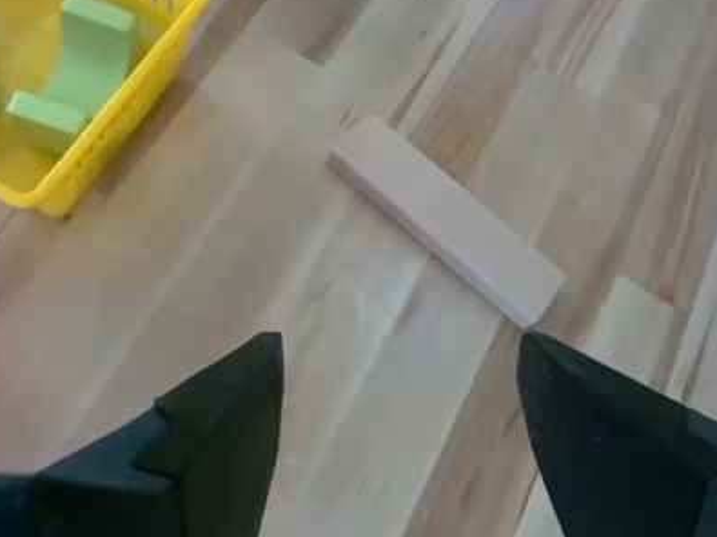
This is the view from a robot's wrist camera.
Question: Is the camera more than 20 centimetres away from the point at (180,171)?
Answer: Yes.

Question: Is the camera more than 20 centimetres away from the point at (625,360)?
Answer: Yes.

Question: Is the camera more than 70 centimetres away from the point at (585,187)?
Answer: No.

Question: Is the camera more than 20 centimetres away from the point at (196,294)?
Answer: Yes.

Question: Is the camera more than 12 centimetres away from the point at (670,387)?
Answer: Yes.

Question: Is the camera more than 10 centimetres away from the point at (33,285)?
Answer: Yes.

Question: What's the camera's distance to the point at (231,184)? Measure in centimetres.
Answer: Approximately 26.7 centimetres.

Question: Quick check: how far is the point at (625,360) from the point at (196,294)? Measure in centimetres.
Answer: Approximately 20.3 centimetres.

